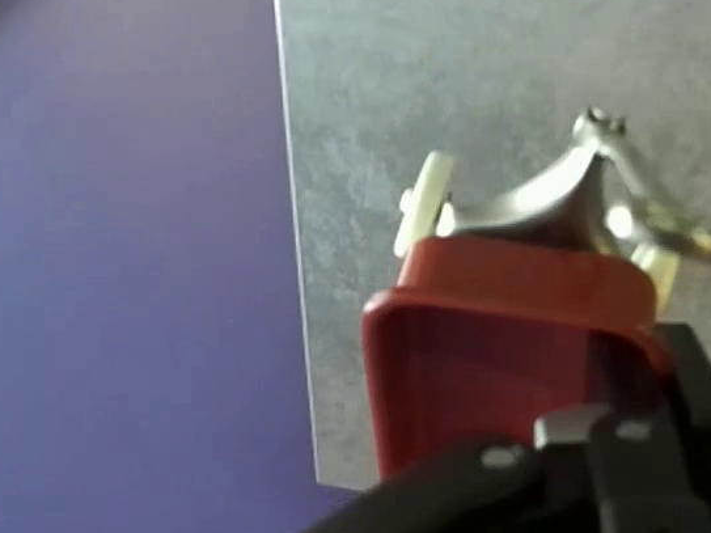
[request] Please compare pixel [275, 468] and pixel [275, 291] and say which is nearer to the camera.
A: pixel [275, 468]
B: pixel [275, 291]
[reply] A
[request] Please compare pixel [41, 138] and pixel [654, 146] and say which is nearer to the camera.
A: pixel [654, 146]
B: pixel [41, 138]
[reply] A
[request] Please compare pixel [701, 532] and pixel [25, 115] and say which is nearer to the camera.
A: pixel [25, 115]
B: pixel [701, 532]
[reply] B
